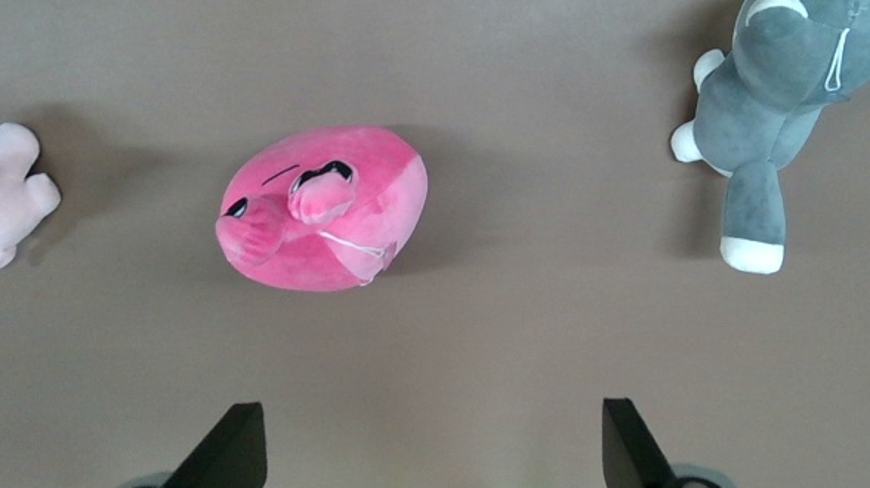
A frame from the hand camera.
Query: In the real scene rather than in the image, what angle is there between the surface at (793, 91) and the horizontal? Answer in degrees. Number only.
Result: 52
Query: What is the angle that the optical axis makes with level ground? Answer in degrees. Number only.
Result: 72
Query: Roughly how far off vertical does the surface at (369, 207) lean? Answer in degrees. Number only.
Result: 45
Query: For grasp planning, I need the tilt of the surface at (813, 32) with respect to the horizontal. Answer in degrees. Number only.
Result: 5
